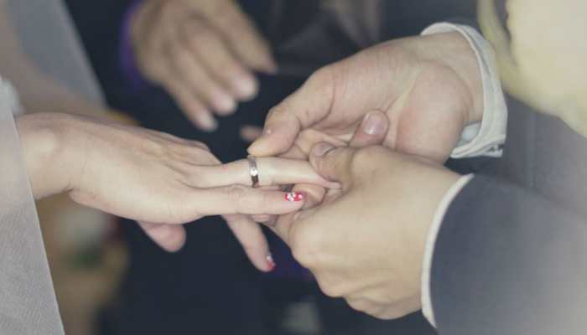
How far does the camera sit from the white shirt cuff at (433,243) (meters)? 0.615 m.
